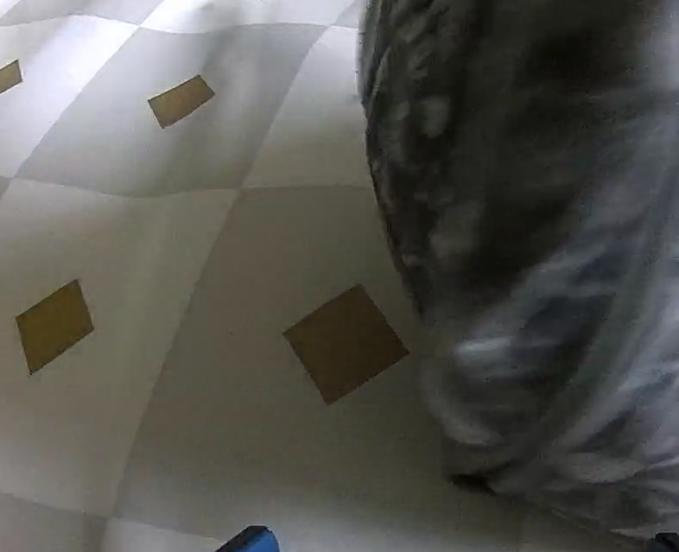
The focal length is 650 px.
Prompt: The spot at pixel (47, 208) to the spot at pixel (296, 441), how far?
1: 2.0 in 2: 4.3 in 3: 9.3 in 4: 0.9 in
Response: 3

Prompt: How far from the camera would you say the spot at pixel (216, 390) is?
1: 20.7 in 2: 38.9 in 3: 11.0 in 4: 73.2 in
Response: 3

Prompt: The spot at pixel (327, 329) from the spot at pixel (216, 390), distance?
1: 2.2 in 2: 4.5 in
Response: 1

